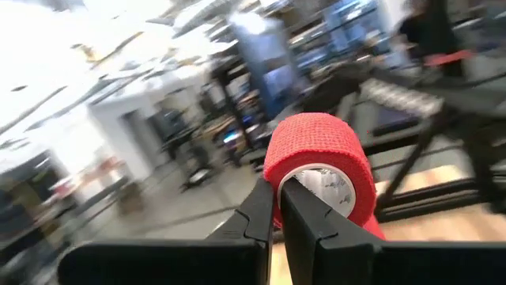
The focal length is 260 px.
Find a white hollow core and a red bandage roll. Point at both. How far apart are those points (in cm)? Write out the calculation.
White hollow core: at (322, 177), depth ≈ 10.3 cm
Red bandage roll: at (315, 142), depth ≈ 10.0 cm
Offset in the image plane ≈ 1.4 cm
Depth offset = 10.3 - 10.0 = 0.3 cm
Straight-line distance = sqrt(offset in the image plane^2 + depth offset^2) = sqrt(1.4^2 + 0.3^2) = 1.4 cm
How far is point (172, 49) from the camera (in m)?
4.672
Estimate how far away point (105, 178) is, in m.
4.326
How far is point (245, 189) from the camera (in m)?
3.521
